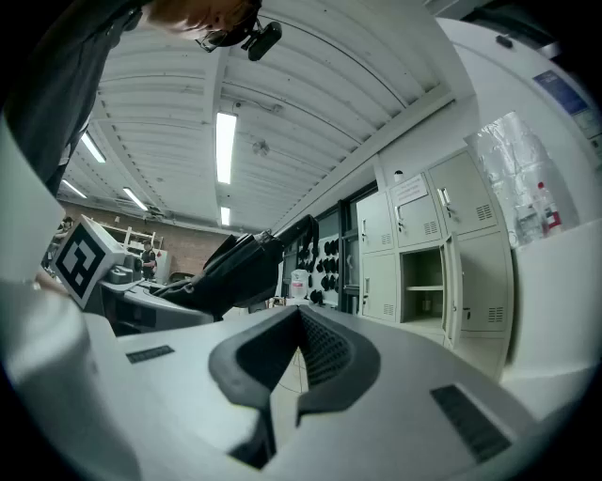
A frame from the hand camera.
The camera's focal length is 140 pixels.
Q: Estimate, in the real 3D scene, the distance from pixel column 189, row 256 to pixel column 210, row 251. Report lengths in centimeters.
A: Measured point to point, pixel column 189, row 256 and pixel column 210, row 251 are 68 centimeters apart.
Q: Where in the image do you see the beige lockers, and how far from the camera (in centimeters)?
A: column 424, row 281, 86 centimeters
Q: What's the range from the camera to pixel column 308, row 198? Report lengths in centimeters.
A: The depth of pixel column 308, row 198 is 282 centimeters.
